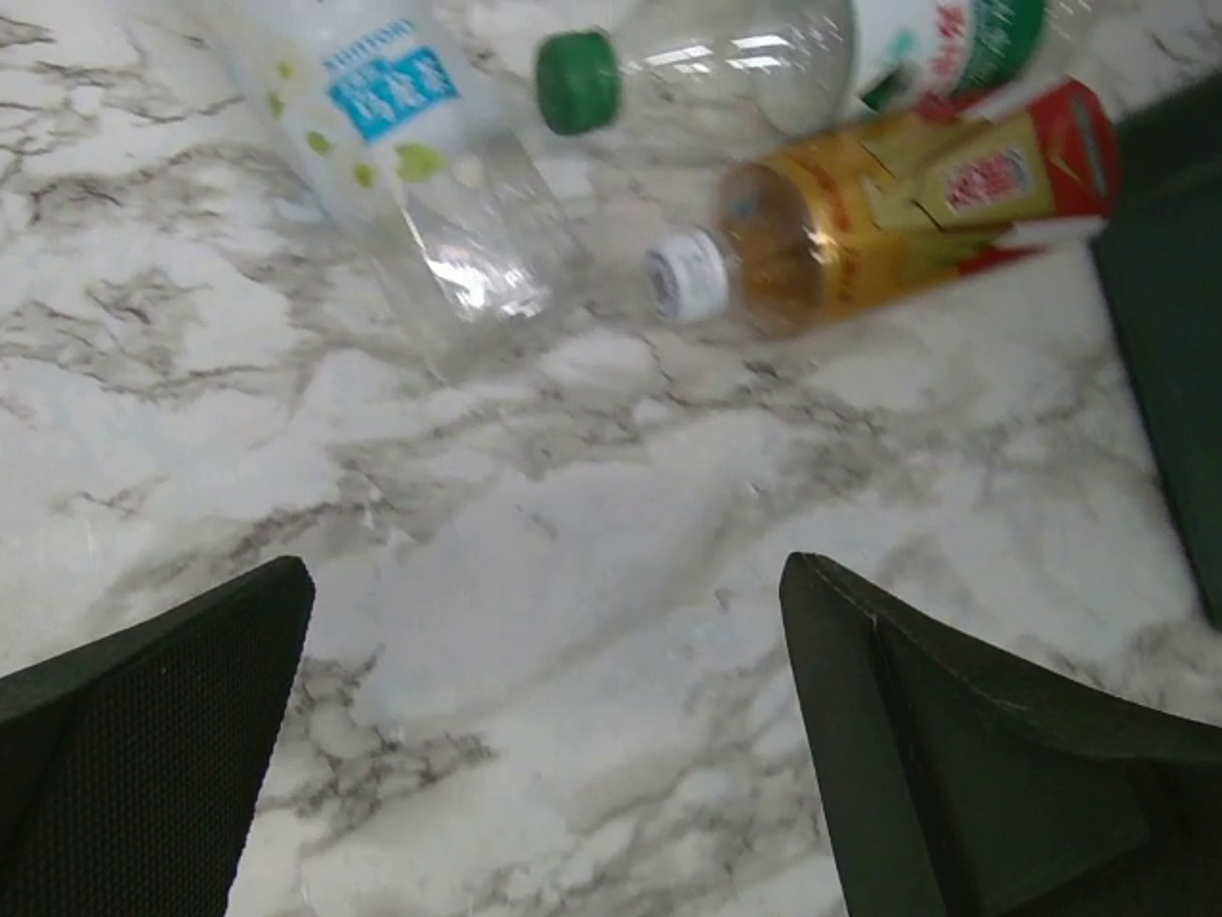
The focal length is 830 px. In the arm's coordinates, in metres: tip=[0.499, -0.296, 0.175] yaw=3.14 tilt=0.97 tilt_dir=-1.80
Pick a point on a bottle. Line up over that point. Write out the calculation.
Bottle: pixel (905, 201)
Spot straight below the gripper: (429, 544)
Gap right in the image ≈ 0.150 m
Gap up in the image ≈ 0.115 m
Image right, in the arm's axes = (cos(yaw), sin(yaw)) = (cos(3.14), sin(3.14)) = (-1.000, 0.002)
Image up, in the arm's axes = (-sin(yaw), cos(yaw)) = (-0.002, -1.000)
Move = gap right × image right + gap up × image up = 0.150 × (-1.000, 0.002) + 0.115 × (-0.002, -1.000) = (-0.150, -0.115) m
Goal = tip + move = (0.499, -0.296) + (-0.150, -0.115) = (0.349, -0.411) m
Length of the move = √((-0.150)² + (-0.115)²) = 0.189 m
Lined up before moving (within 0.02 m)? 0.189 ≥ 0.02, so no
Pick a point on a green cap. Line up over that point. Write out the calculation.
Green cap: pixel (579, 75)
Spot straight below the gripper: (429, 544)
Gap right in the image ≈ 0.041 m
Gap up in the image ≈ 0.152 m
Image right, in the arm's axes = (cos(yaw), sin(yaw)) = (cos(3.14), sin(3.14)) = (-1.000, 0.002)
Image up, in the arm's axes = (-sin(yaw), cos(yaw)) = (-0.002, -1.000)
Move = gap right × image right + gap up × image up = 0.041 × (-1.000, 0.002) + 0.152 × (-0.002, -1.000) = (-0.041, -0.152) m
Goal = tip + move = (0.499, -0.296) + (-0.041, -0.152) = (0.458, -0.448) m
Length of the move = √((-0.041)² + (-0.152)²) = 0.157 m
Lined up before moving (within 0.02 m)? 0.157 ≥ 0.02, so no
